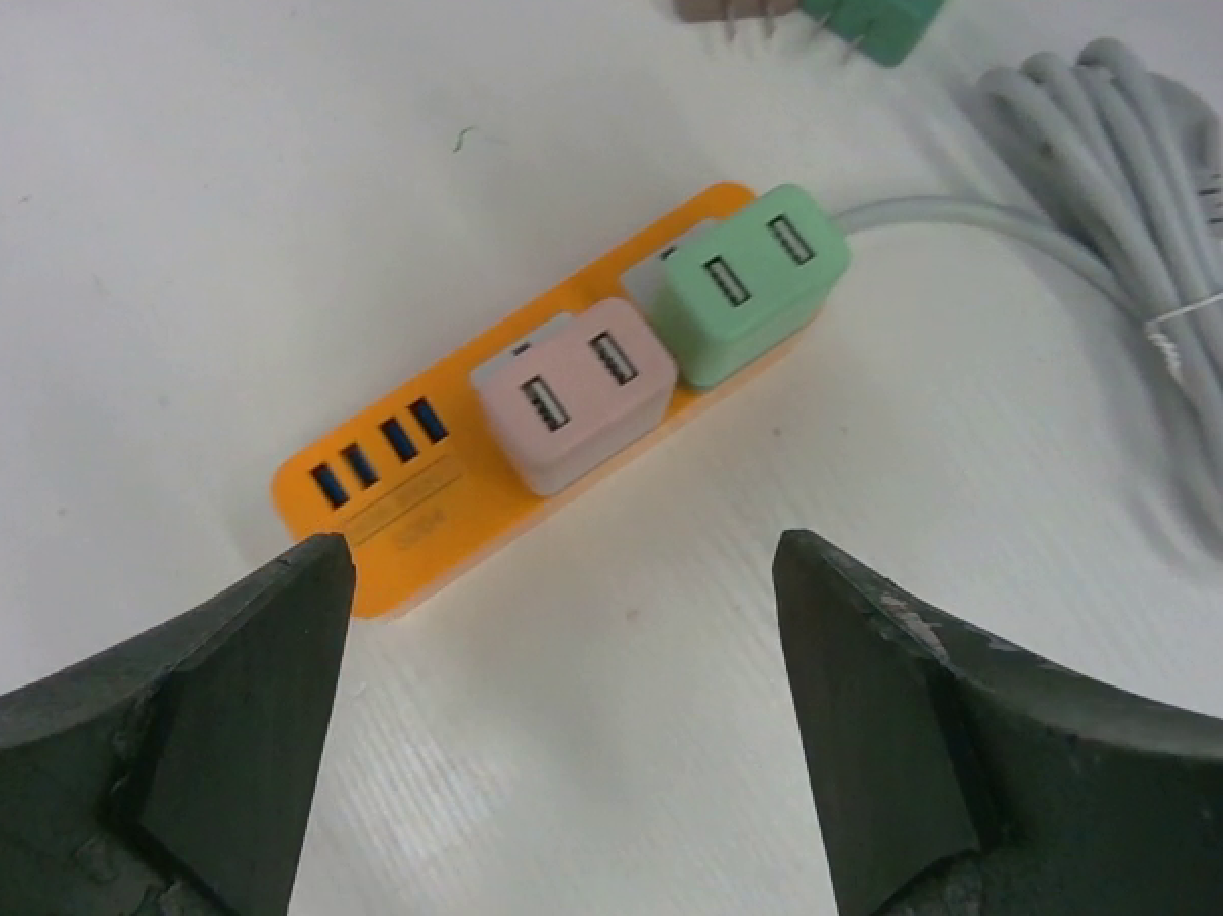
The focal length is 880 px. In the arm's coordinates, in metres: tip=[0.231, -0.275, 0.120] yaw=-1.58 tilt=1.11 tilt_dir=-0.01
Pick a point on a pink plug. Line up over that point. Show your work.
Pink plug: pixel (573, 385)
Going straight down, the gripper lands at: (566, 589)
Gap right in the image ≈ 0.003 m
Gap up in the image ≈ 0.039 m
Image right, in the arm's axes = (cos(yaw), sin(yaw)) = (cos(-1.58), sin(-1.58)) = (-0.009, -1.000)
Image up, in the arm's axes = (-sin(yaw), cos(yaw)) = (1.000, -0.009)
Move = gap right × image right + gap up × image up = 0.003 × (-0.009, -1.000) + 0.039 × (1.000, -0.009) = (0.039, -0.003) m
Goal = tip + move = (0.231, -0.275) + (0.039, -0.003) = (0.270, -0.278) m
Length of the move = √(0.039² + (-0.003)²) = 0.039 m
Lined up before the move (within 0.02 m)? 0.039 ≥ 0.02, so no
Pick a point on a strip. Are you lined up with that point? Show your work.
Strip: pixel (399, 518)
Going straight down, the gripper lands at: (566, 589)
Gap right in the image ≈ -0.043 m
Gap up in the image ≈ 0.016 m
Image right, in the arm's axes = (cos(yaw), sin(yaw)) = (cos(-1.58), sin(-1.58)) = (-0.009, -1.000)
Image up, in the arm's axes = (-sin(yaw), cos(yaw)) = (1.000, -0.009)
Move = gap right × image right + gap up × image up = -0.043 × (-0.009, -1.000) + 0.016 × (1.000, -0.009) = (0.016, 0.043) m
Goal = tip + move = (0.231, -0.275) + (0.016, 0.043) = (0.247, -0.232) m
Length of the move = √(0.016² + 0.043²) = 0.046 m
Lined up (within 0.02 m)? 0.046 ≥ 0.02, so no
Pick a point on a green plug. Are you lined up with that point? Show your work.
Green plug: pixel (746, 278)
Going straight down, the gripper lands at: (566, 589)
Gap right in the image ≈ 0.041 m
Gap up in the image ≈ 0.063 m
Image right, in the arm's axes = (cos(yaw), sin(yaw)) = (cos(-1.58), sin(-1.58)) = (-0.009, -1.000)
Image up, in the arm's axes = (-sin(yaw), cos(yaw)) = (1.000, -0.009)
Move = gap right × image right + gap up × image up = 0.041 × (-0.009, -1.000) + 0.063 × (1.000, -0.009) = (0.063, -0.042) m
Goal = tip + move = (0.231, -0.275) + (0.063, -0.042) = (0.294, -0.317) m
Length of the move = √(0.063² + (-0.042)²) = 0.076 m
Lined up (within 0.02 m)? 0.076 ≥ 0.02, so no
